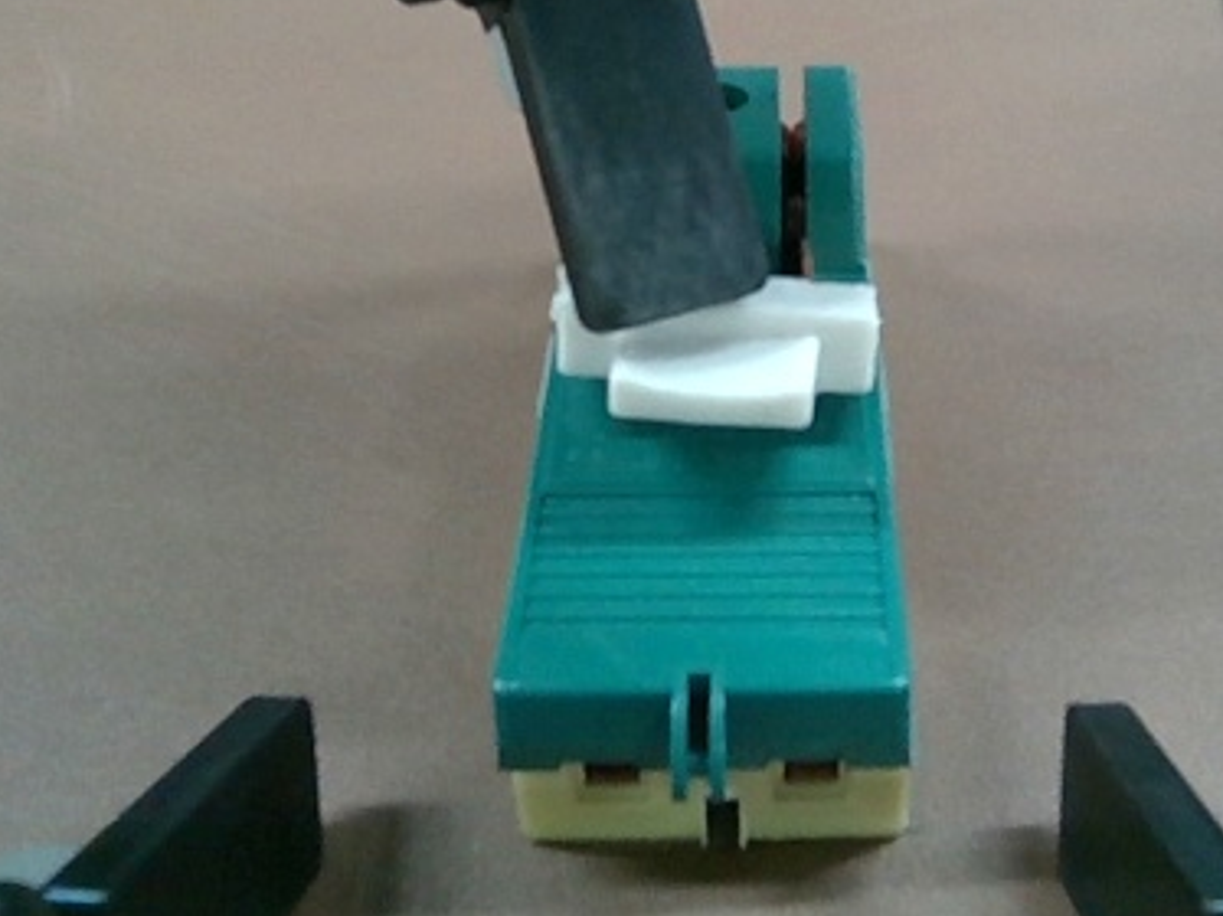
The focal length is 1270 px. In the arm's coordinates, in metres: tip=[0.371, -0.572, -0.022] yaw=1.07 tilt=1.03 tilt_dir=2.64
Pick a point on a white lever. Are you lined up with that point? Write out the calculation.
White lever: pixel (721, 354)
Going straight down, the gripper lands at: (692, 768)
Error right in the picture ≈ 0.005 m
Error up in the picture ≈ 0.019 m
Picture right, in the arm's axes = (cos(yaw), sin(yaw)) = (cos(1.07), sin(1.07)) = (0.480, 0.877)
Picture up, in the arm's axes = (-sin(yaw), cos(yaw)) = (-0.877, 0.480)
Move = error right · picture right + error up · picture up = 0.005 · (0.480, 0.877) + 0.019 · (-0.877, 0.480) = (-0.014, 0.014) m
New position = tip + move = (0.371, -0.572) + (-0.014, 0.014) = (0.357, -0.558) m
Distance to move = √((-0.014)² + 0.014²) = 0.01980 m
Lined up (within 0.02 m)? 0.01980 < 0.02, so yes
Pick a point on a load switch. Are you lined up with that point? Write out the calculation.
Load switch: pixel (704, 574)
Going straight down, the gripper lands at: (692, 768)
Error right in the picture ≈ 0.003 m
Error up in the picture ≈ -0.004 m
Picture right, in the arm's axes = (cos(yaw), sin(yaw)) = (cos(1.07), sin(1.07)) = (0.480, 0.877)
Picture up, in the arm's axes = (-sin(yaw), cos(yaw)) = (-0.877, 0.480)
Move = error right · picture right + error up · picture up = 0.003 · (0.480, 0.877) + (-0.004) · (-0.877, 0.480) = (0.005, 0.001) m
New position = tip + move = (0.371, -0.572) + (0.005, 0.001) = (0.376, -0.571) m
Distance to move = √(0.005² + 0.001²) = 0.005 m
Lined up (within 0.02 m)? 0.005 < 0.02, so yes
